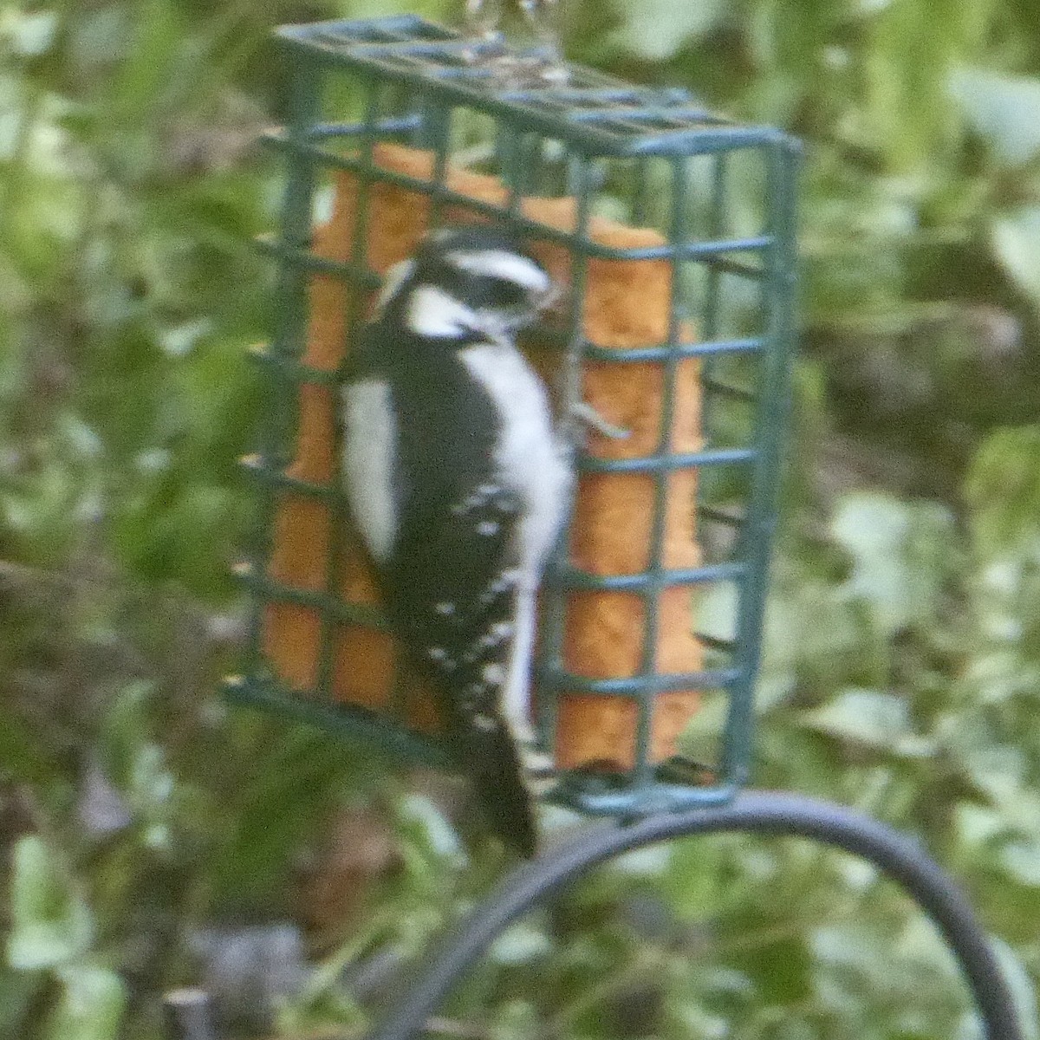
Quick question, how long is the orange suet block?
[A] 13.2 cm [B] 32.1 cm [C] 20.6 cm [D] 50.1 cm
[A] 13.2 cm

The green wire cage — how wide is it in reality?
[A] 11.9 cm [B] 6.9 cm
[A] 11.9 cm

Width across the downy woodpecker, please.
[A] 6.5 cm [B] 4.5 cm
[B] 4.5 cm

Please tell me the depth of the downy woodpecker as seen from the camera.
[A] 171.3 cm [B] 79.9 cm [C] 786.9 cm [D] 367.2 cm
[B] 79.9 cm

